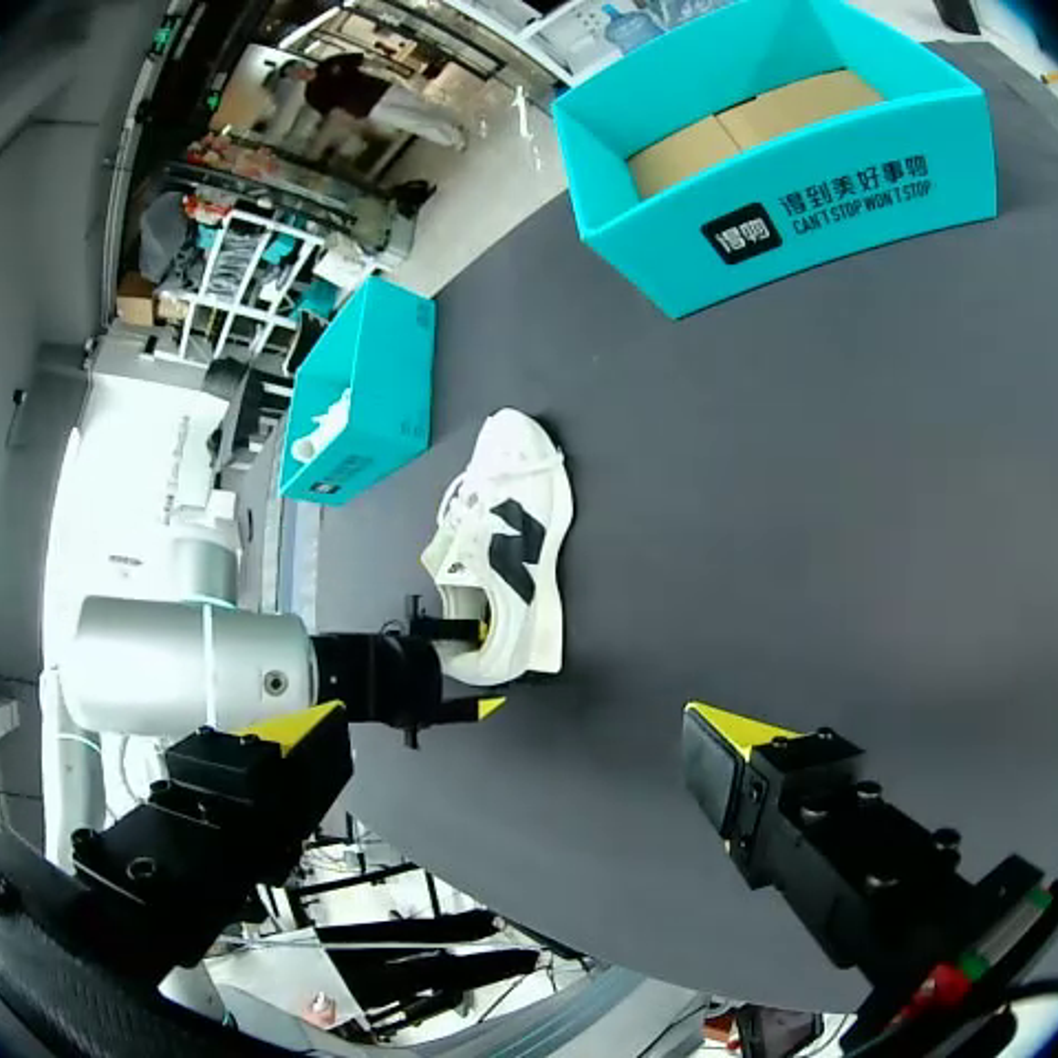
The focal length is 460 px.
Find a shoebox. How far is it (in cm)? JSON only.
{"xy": [679, 199], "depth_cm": 24.8}
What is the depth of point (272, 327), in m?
3.71
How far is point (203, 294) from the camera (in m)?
2.87
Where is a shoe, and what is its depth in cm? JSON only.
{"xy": [490, 556], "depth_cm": 42.0}
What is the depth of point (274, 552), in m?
1.39
